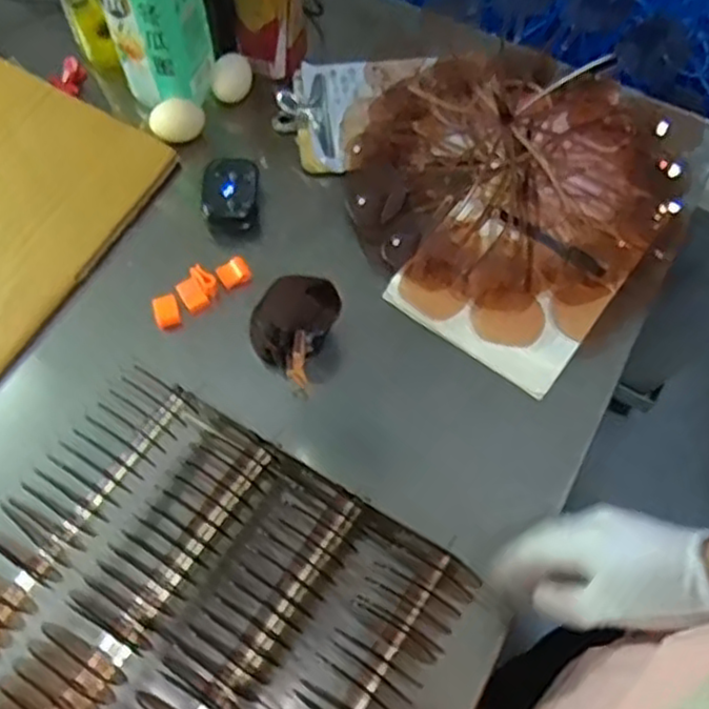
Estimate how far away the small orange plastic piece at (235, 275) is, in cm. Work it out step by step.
Opposite edges: (219, 281), (248, 265)
True size ≈ 3.1 cm
Apparent size = √((248 - 219)² + (281 - 265)²) = 33 px
Focal length ≈ 750 px
Depth = focal length · true size / apparent size = 750 · 3.1 / 33 = 70.5 cm
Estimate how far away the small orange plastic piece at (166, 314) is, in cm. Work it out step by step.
Opposite edges: (162, 295), (170, 329)
True size ≈ 3.2 cm
Apparent size = √((170 - 162)² + (329 - 295)²) = 35 px
Depth = focal length · true size / apparent size = 750 · 3.2 / 35 = 68.6 cm
